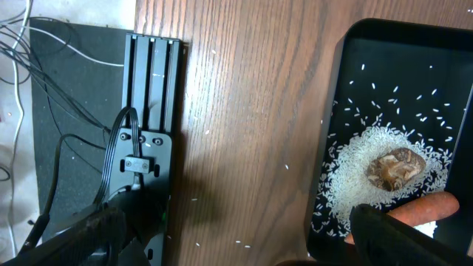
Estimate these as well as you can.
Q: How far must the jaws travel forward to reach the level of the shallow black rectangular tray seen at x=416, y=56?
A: Approximately 21.3 centimetres.
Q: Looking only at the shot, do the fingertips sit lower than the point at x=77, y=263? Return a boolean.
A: False.
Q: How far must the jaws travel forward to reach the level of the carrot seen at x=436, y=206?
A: Approximately 14.1 centimetres.
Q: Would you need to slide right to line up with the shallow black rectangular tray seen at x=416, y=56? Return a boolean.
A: true
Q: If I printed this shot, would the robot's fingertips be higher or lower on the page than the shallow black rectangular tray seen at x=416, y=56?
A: In the shot, the robot's fingertips appear lower than the shallow black rectangular tray seen at x=416, y=56.
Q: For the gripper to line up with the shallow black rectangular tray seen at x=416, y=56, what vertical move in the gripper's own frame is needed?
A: Nudge it 3.2 centimetres up.
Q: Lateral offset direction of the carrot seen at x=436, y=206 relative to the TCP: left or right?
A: Should be right.
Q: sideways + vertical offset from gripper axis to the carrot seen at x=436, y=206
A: You'd move 23.2 centimetres right and 12.6 centimetres down.
